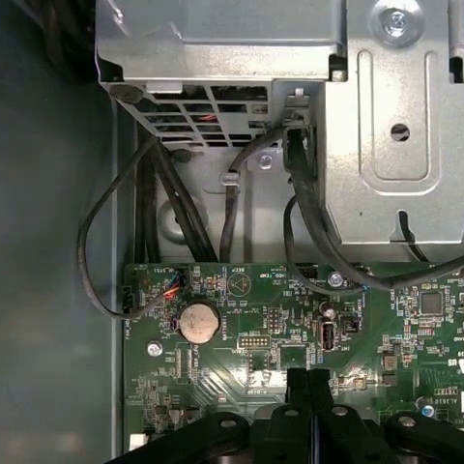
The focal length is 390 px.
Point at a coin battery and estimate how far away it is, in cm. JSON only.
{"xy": [197, 322], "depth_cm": 19.4}
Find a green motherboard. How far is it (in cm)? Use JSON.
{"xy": [442, 334], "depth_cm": 20.4}
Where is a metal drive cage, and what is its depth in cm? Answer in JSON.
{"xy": [398, 183], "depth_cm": 12.2}
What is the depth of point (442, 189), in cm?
12.3
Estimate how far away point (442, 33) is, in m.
0.12
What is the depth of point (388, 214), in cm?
12.2
